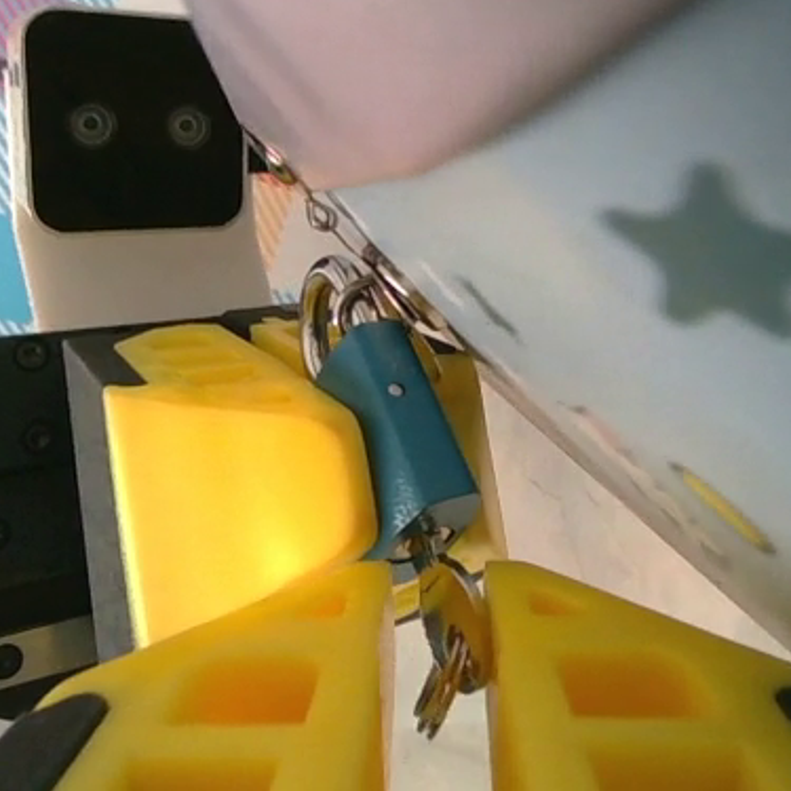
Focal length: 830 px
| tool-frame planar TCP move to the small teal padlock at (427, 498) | 0.1cm left, then 1.2cm up. |
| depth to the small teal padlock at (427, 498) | 9.1cm. |
